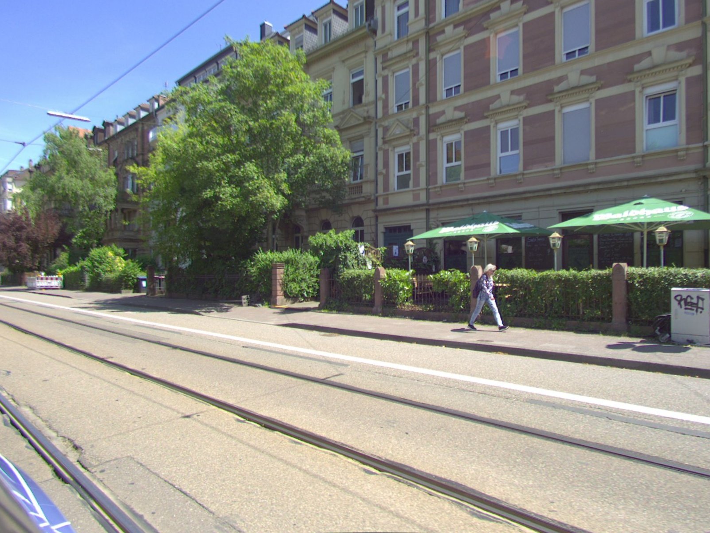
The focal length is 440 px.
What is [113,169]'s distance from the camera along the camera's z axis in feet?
138

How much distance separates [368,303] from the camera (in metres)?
14.4

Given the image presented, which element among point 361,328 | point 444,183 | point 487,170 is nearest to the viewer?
point 361,328

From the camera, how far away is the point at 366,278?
573 inches

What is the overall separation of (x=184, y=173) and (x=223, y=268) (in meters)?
4.42

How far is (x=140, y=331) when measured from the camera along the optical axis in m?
10.6

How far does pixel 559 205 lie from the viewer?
15.8 m

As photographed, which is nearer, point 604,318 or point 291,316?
point 604,318

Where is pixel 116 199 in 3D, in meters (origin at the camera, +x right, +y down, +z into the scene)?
(-22.09, -6.02, 42.26)

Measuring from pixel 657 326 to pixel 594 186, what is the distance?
7764 millimetres

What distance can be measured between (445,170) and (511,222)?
6.95m

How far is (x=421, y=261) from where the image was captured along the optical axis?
18530mm

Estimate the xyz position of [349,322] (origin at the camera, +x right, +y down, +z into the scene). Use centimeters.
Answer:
(-15, 140, 1145)

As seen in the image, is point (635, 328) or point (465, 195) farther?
point (465, 195)

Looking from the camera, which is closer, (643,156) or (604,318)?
(604,318)

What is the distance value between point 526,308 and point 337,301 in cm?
653

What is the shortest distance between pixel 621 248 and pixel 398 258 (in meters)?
7.85

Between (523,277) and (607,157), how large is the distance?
6.96 meters

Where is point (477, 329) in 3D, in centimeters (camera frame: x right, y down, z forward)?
(272, 136, 970)

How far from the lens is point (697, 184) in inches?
508

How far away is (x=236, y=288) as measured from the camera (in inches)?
787

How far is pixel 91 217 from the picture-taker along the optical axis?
136 ft

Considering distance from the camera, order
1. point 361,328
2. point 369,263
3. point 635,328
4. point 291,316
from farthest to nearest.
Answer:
point 369,263 → point 291,316 → point 361,328 → point 635,328
